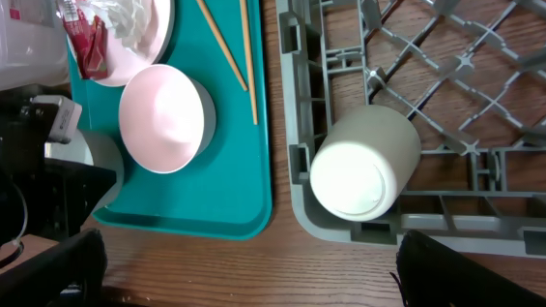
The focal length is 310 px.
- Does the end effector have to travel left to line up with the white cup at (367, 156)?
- no
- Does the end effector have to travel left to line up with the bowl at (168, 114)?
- yes
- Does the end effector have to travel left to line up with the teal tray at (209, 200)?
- yes
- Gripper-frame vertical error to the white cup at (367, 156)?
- 0.9 in down
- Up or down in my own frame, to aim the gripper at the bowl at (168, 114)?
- down
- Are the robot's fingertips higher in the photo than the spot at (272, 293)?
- yes
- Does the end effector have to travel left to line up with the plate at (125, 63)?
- yes
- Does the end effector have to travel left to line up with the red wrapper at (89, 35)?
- yes
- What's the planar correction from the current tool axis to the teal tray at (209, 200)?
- 2.0 in to the left, 6.5 in down
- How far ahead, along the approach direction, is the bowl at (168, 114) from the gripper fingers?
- 11.4 in
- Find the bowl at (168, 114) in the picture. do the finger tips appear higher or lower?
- lower
